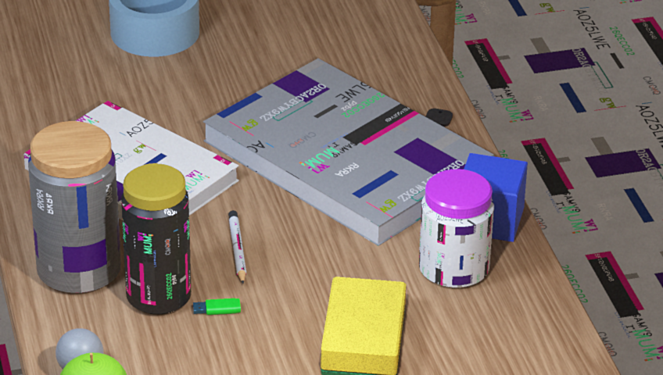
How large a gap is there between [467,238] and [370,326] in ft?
0.436

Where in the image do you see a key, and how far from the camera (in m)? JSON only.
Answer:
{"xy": [439, 116], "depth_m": 2.353}

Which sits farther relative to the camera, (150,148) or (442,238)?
(150,148)

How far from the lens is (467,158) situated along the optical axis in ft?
7.225

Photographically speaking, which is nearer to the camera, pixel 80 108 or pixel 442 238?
pixel 442 238

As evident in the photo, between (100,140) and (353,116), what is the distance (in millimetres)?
348

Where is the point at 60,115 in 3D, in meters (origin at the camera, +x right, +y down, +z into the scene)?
(-0.283, -0.076, 2.351)

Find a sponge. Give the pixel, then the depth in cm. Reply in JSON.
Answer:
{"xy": [363, 327], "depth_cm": 203.0}

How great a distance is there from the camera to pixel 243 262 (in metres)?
2.144

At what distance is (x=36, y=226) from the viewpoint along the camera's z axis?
82.04 inches

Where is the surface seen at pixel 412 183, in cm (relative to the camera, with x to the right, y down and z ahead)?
(8.0, -0.4, 222.1)

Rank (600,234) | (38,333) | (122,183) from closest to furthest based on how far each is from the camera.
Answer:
(38,333)
(122,183)
(600,234)

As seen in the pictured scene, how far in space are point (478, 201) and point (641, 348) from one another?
1372 mm

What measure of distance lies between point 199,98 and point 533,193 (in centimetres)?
140.6

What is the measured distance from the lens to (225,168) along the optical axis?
2246 mm

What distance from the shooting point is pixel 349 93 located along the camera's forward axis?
234.7 cm

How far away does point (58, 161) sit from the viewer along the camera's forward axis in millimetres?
2029

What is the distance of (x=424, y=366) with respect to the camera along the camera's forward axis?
6.688 ft

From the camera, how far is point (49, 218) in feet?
6.759
